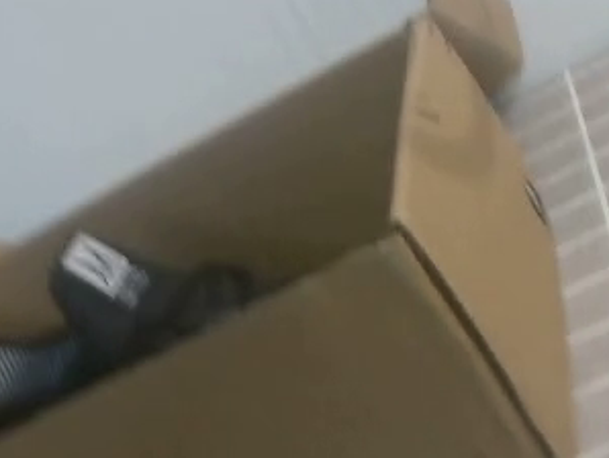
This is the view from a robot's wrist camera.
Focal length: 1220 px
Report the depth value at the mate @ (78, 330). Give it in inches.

Depth: 22.9in.

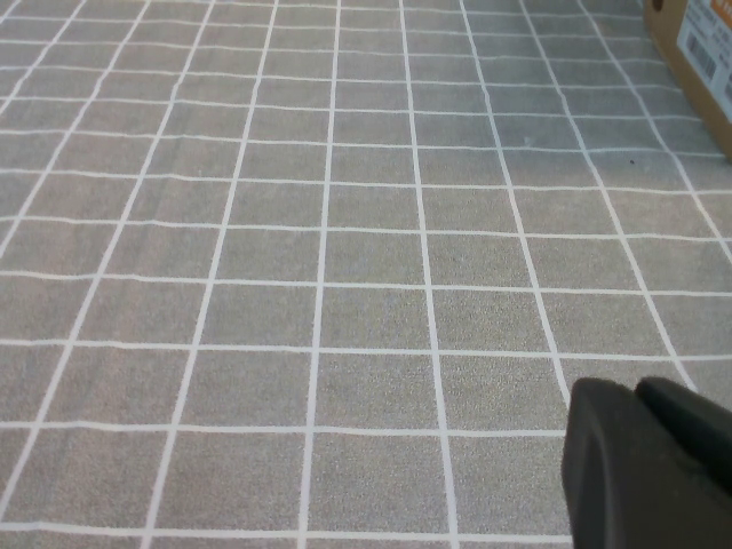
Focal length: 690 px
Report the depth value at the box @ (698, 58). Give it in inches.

Depth: 16.9in.

